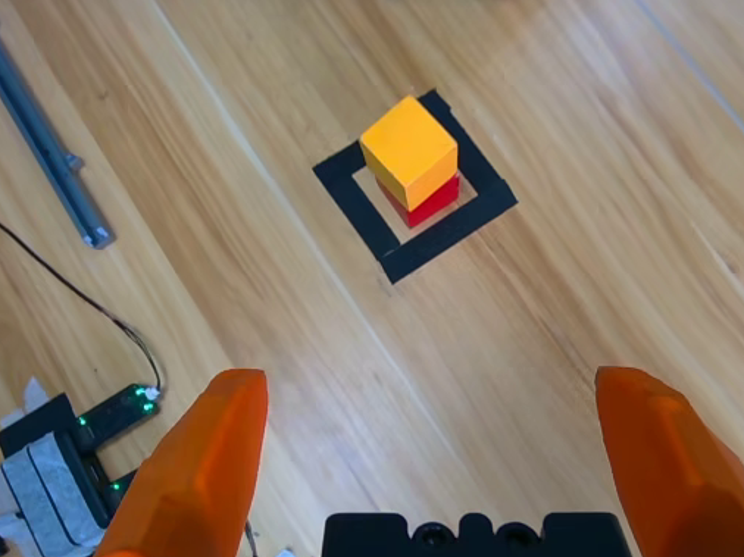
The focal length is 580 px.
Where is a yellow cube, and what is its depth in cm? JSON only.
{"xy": [410, 147], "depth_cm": 31.6}
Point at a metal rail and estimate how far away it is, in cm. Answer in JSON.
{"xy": [30, 125], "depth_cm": 40.2}
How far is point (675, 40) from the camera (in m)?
0.397
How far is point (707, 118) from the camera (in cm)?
38.9
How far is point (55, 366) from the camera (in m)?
0.394
